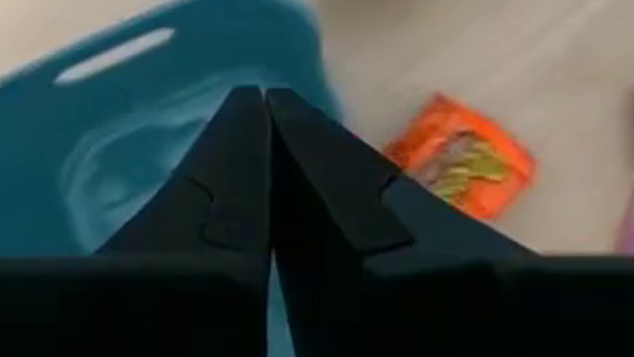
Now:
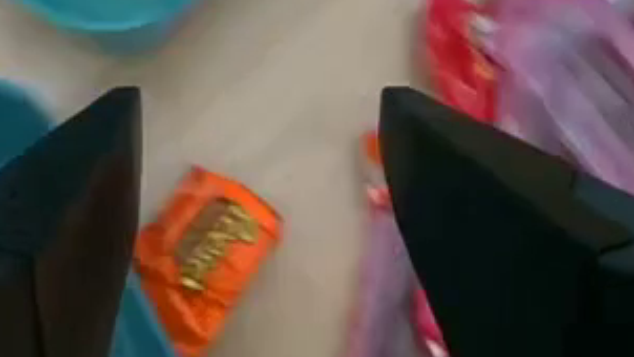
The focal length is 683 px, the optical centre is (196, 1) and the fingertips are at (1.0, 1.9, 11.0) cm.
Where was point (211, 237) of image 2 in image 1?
[453, 171]
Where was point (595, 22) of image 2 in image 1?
out of view
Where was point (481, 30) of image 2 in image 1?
out of view
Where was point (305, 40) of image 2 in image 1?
out of view
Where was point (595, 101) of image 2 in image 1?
out of view
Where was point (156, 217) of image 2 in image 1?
[395, 141]
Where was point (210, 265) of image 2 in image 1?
[453, 200]
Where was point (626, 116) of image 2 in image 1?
out of view
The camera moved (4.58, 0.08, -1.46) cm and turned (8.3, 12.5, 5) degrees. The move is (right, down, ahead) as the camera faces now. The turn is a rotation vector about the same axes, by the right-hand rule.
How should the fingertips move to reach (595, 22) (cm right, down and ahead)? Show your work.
Same point in image 1: out of view, so can't triangulate
Depth ≈ 30.7 cm
Right of the camera ≈ 18.1 cm
Down from the camera ≈ 0.9 cm
Offset = (right, down, depth) - fingertips = (18.1, 0.9, 30.7) - (1.0, 1.9, 11.0) = (17.1, -1.0, 19.7) cm
Would the fingertips close on that exact spot? no
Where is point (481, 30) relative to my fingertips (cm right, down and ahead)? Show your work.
Same point in image 1: out of view, so can't triangulate
Depth ≈ 31.4 cm
Right of the camera = (x - centre x) × depth / focal length = (481 - 196) × 31.4 / 683 = 13.1 cm
Down from the camera = (y - centre y) × depth / focal length = (30 - 1) × 31.4 / 683 = 1.3 cm
Offset = (right, down, depth) - fingertips = (13.1, 1.3, 31.4) - (1.0, 1.9, 11.0) = (12.1, -0.6, 20.4) cm
Would the fingertips close on that exact spot? no
